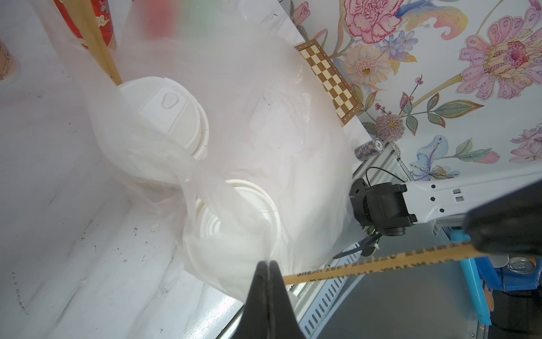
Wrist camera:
lateral/vertical alignment correction for the plastic carrier bag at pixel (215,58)
(Unit: cm) Roughly is fine.

12 cm left / 10 cm up

What's the remaining forward stroke to the plastic carrier bag, in cm? Roughly is fine.

42 cm

